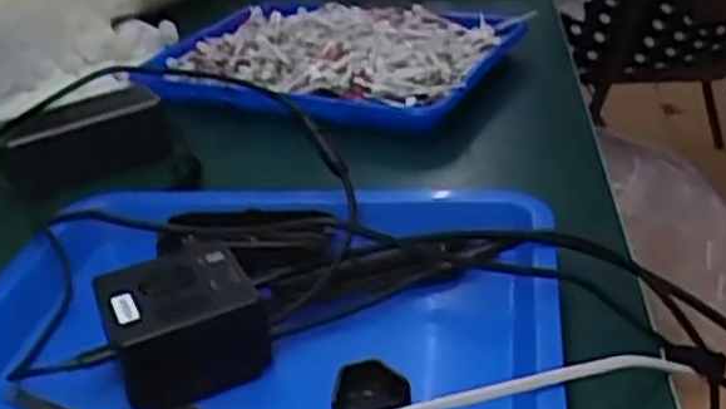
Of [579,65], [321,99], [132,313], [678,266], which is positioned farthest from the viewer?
[579,65]

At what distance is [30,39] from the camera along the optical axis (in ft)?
2.648

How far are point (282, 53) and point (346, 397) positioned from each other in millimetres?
417

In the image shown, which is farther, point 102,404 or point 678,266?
point 678,266

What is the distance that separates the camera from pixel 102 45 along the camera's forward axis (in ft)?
2.854

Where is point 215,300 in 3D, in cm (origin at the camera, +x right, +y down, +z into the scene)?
(-7.6, 4.9, 45.3)

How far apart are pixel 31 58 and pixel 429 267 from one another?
18.94 inches

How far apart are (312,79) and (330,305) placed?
30.2cm

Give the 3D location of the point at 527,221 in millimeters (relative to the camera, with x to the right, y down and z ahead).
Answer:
(105, 11, 562)

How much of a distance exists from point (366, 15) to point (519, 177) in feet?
0.801

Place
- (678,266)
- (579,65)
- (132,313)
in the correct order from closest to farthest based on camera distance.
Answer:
(132,313)
(678,266)
(579,65)

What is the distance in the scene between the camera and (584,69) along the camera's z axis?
1.919m

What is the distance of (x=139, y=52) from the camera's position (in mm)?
870

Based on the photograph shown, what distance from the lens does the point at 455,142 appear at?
2.532ft

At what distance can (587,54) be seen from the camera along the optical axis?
188.1 centimetres

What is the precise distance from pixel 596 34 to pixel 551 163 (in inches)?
37.79

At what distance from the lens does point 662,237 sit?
1526 mm

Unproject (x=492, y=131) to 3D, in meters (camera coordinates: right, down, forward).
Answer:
(0.127, -0.072, 0.865)

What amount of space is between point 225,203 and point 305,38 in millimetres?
262

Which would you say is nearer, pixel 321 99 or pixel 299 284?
pixel 299 284

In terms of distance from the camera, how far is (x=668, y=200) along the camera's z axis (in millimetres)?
1522

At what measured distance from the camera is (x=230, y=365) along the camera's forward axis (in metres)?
0.464

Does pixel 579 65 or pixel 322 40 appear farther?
pixel 579 65
